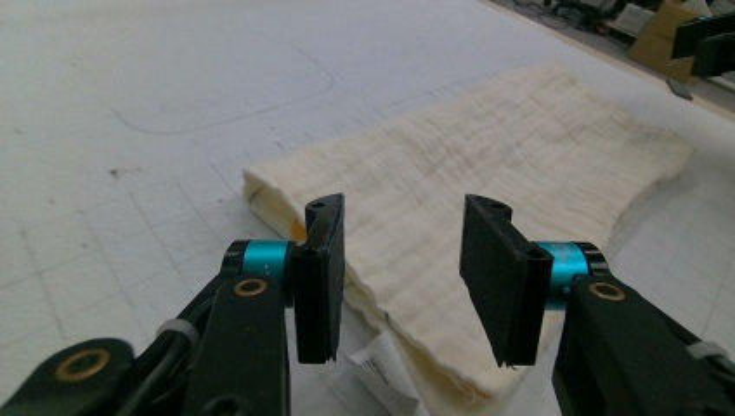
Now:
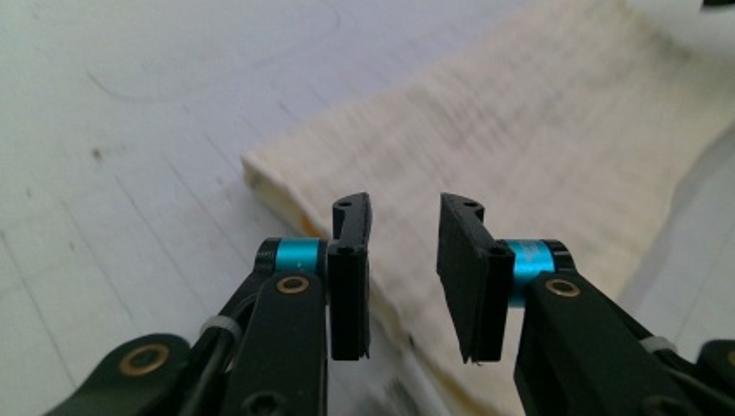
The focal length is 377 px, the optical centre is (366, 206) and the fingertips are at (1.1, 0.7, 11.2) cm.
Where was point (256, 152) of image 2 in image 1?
[256, 166]
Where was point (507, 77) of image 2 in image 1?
[472, 126]
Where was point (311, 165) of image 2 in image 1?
[302, 177]
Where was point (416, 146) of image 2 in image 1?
[393, 170]
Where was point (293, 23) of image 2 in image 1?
[293, 81]
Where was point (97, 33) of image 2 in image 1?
[125, 80]
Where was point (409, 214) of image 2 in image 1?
[386, 220]
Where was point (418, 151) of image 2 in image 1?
[395, 174]
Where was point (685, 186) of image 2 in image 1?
[622, 223]
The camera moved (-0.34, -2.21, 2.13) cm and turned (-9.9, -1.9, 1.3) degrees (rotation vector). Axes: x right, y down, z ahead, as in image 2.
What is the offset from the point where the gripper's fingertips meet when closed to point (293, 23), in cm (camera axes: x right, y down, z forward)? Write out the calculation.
Same point in image 1: (293, 81)
Lens distortion: small
Corrected for the turn = (293, 81) rotated by (9.9, 1.9, -1.3) degrees = (297, 6)
Shift in y = 6 - 23 = -17 px
Pixels from centre = 6 - 206 = -200 px
Depth = (focal length × move down - pixels from centre × move ahead) / shift = (377 × (-2.21) - (-200) × 2.13) / (-17) = (-833.17 - (-426)) / (-17) = -407.17 / (-17) = 24.0 cm
Right of the camera = (x - centre x) × depth / focal length = (293 - 366) × 24.0 / 377 = -4.6 cm
Down from the camera = (y - centre y) × depth / focal length = (23 - 206) × 24.0 / 377 = -11.6 cm
From the fingertips = (right, down, depth) - fingertips = (-4.6, -11.6, 24.0) - (1.1, 0.7, 11.2) = (-5.7, -12.3, 12.8) cm
Is that point where the fingertips would close? no
